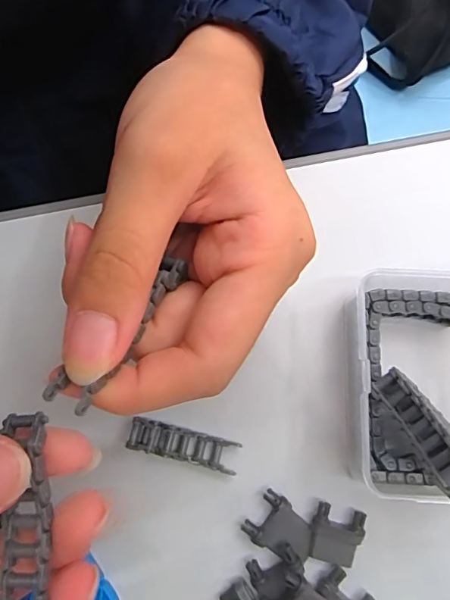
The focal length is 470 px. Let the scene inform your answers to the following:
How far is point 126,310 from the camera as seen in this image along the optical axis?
121 mm

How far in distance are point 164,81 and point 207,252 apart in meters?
0.054

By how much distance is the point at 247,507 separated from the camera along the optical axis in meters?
0.168

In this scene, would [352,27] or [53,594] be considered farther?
[352,27]

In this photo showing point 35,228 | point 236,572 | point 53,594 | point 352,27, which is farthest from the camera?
point 352,27

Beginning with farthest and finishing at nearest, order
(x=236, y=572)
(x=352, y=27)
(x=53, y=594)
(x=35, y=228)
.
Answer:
(x=352, y=27)
(x=35, y=228)
(x=236, y=572)
(x=53, y=594)

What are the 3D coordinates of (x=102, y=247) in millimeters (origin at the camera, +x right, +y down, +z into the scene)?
(-32, -14, 120)

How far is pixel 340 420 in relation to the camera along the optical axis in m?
0.176

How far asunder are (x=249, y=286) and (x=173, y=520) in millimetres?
95

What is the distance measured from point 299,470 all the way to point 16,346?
0.392 ft

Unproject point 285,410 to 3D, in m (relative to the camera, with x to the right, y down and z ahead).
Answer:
(0.023, 0.042, 0.176)

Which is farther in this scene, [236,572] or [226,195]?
[236,572]

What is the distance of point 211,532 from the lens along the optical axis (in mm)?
166

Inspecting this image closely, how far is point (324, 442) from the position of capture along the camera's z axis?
0.173 metres

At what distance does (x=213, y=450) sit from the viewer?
170 millimetres

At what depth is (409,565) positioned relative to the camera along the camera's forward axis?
0.164 m

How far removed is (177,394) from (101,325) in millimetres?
27

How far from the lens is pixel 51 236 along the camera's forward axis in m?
0.193

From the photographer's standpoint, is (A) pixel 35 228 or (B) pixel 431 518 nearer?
(B) pixel 431 518

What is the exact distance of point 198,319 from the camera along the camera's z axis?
127mm

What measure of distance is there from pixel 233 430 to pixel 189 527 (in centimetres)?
3.7

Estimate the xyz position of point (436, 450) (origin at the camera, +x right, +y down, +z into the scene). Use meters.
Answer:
(0.060, 0.042, 0.132)

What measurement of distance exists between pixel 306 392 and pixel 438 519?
0.209ft
